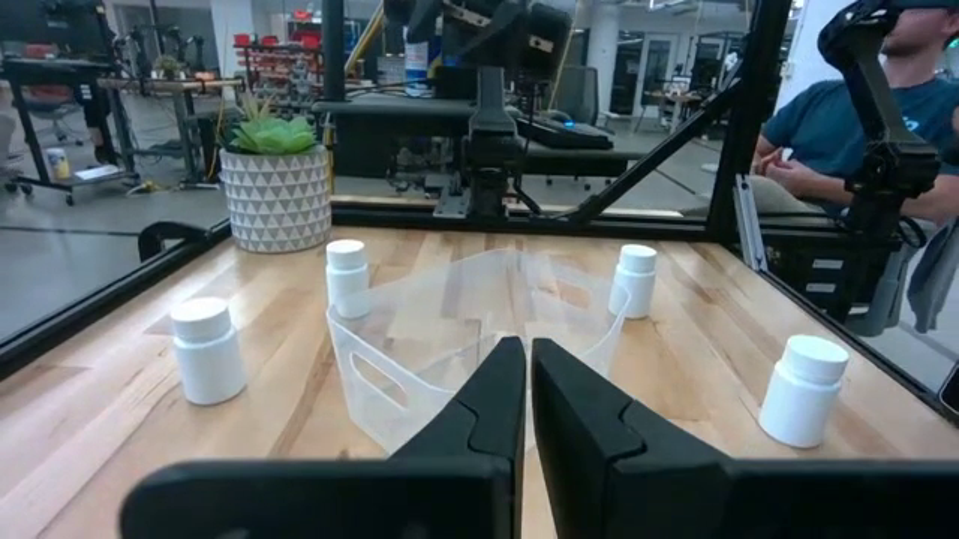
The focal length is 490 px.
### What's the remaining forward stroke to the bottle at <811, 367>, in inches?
Moving straight along its axis, the tool tip reaches the level of the bottle at <811, 367> after 7.3 in.

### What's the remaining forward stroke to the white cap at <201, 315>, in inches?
Moving straight along its axis, the tool tip reaches the level of the white cap at <201, 315> after 8.3 in.

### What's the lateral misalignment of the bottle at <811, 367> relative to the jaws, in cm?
For the fingers to line up with the bottle at <811, 367>, the hand should shift 20.9 cm to the right.

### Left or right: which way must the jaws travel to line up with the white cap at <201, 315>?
Relative to the end effector, the white cap at <201, 315> falls on the left.

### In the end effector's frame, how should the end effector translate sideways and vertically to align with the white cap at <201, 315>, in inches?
In the gripper's own frame, pointing the fingers straight at the white cap at <201, 315> calls for a shift of 8.2 in to the left and 3.4 in down.

